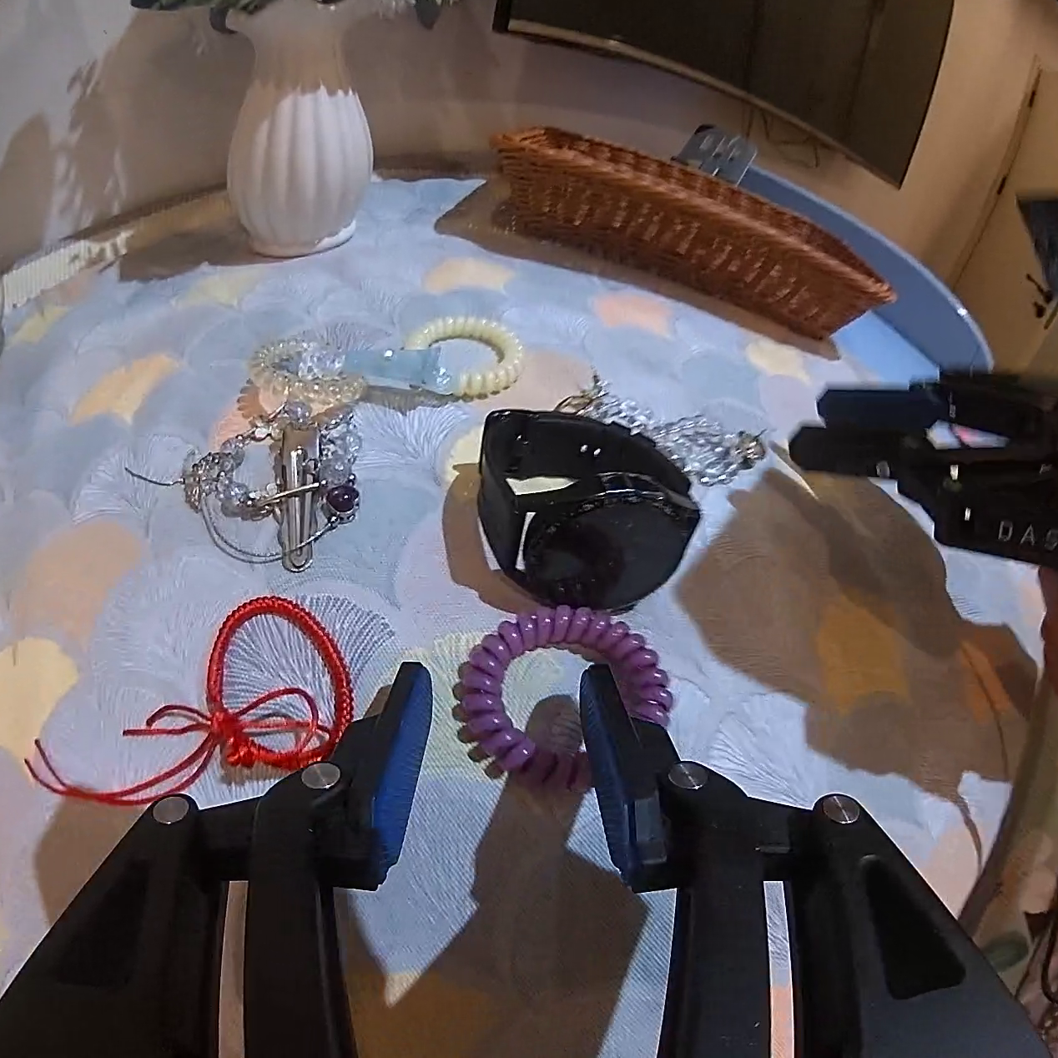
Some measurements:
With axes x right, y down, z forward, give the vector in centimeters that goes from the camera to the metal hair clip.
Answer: (-7.0, -1.7, 15.9)
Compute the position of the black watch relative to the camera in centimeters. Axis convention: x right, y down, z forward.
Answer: (2.0, -0.9, 12.8)
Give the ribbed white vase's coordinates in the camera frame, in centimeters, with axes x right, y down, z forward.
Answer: (-11.9, -21.1, 21.2)
